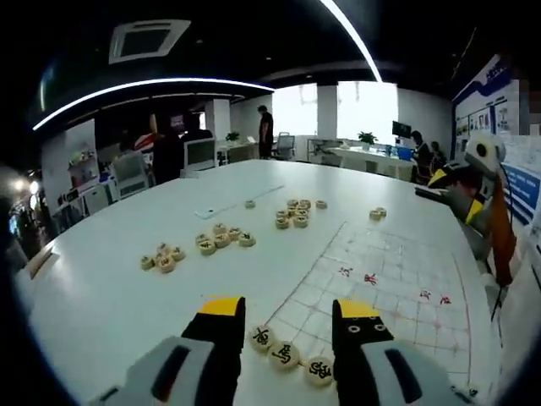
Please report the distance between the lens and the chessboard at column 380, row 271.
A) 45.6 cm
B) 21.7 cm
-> B)
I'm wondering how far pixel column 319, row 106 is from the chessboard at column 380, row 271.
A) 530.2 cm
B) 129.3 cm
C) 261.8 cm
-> A)
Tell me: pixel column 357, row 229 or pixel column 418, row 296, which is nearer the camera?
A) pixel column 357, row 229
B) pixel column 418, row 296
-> B)
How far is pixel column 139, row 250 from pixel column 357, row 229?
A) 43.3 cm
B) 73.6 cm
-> A)
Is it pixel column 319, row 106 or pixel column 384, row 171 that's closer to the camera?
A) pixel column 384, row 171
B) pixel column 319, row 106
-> A)
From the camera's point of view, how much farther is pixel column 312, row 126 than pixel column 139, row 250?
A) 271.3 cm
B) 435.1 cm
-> B)
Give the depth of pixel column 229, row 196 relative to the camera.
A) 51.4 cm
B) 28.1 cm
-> A)
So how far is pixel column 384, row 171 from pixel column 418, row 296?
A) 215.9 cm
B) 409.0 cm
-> B)
